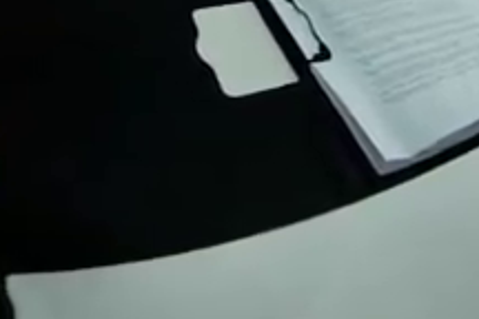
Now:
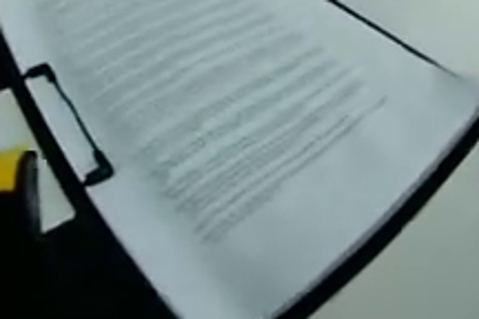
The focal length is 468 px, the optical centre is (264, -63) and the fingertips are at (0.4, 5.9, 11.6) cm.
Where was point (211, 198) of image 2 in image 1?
[395, 79]
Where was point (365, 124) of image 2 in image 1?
out of view
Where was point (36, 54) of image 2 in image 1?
out of view
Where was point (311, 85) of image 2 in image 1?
[464, 33]
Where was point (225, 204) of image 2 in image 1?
[403, 84]
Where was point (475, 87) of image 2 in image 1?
out of view
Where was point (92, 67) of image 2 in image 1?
out of view
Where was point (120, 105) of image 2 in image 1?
[340, 20]
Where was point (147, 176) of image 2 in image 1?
[355, 61]
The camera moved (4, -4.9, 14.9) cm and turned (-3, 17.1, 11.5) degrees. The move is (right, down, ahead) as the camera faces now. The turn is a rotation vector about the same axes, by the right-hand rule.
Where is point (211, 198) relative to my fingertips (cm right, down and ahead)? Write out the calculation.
In image 1: (395, 79)
Lens distortion: too large to triangulate
Depth by eye ≈ 20.0 cm
Right of the camera ≈ -2.5 cm
Down from the camera ≈ 12.6 cm
Offset = (right, down, depth) - fingertips = (-2.5, 12.6, 20.0) - (0.4, 5.9, 11.6) = (-2.9, 6.7, 8.4) cm
Between the fingers? no
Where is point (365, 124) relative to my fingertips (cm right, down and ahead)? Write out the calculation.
In image 1: out of view, so can't triangulate
Depth by eye ≈ 24.2 cm
Right of the camera ≈ 5.7 cm
Down from the camera ≈ 10.5 cm
Offset = (right, down, depth) - fingertips = (5.7, 10.5, 24.2) - (0.4, 5.9, 11.6) = (5.3, 4.6, 12.6) cm
Between the fingers? no
